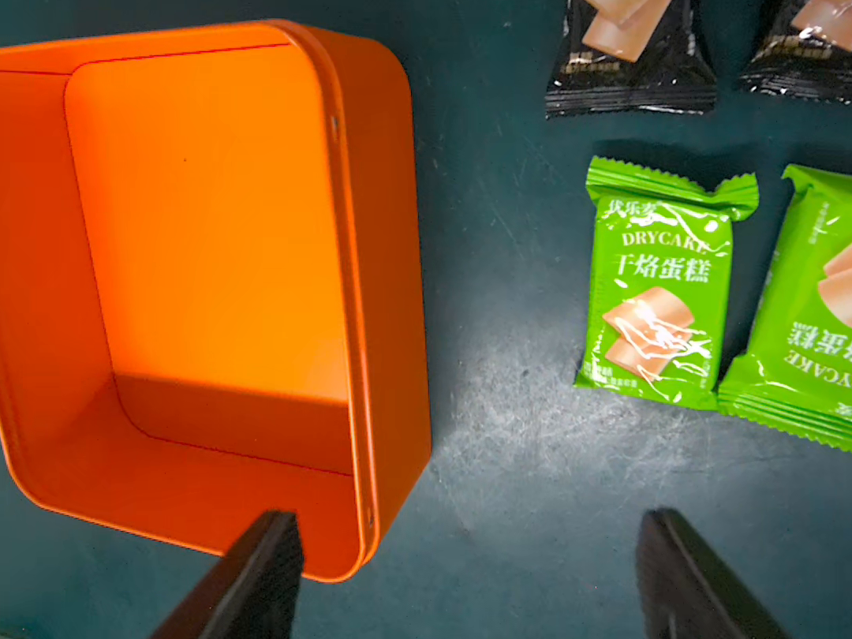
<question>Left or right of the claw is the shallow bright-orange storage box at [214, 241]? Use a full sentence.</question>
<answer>The shallow bright-orange storage box at [214, 241] is positioned to the gripper's left.</answer>
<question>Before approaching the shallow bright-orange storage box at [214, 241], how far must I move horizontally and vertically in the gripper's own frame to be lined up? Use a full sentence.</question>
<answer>To center the shallow bright-orange storage box at [214, 241] on the tool axis, the gripper moves 0.115 m left and 0.020 m down.</answer>
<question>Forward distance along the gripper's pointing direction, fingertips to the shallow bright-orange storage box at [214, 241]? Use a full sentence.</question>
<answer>The forward offset of the shallow bright-orange storage box at [214, 241] from the gripper's fingertips along the gripper's axis is 0.161 m.</answer>
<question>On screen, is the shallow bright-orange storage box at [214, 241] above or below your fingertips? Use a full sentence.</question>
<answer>The shallow bright-orange storage box at [214, 241] appears above the fingertips in the shot.</answer>
